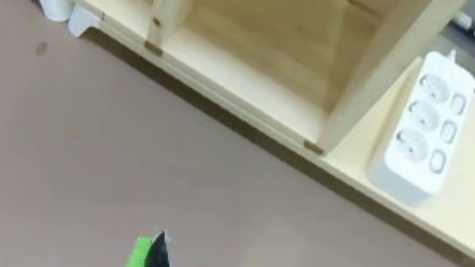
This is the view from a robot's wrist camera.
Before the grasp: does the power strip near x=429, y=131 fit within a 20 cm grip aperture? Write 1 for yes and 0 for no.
1
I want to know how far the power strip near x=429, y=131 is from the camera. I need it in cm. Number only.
60.1
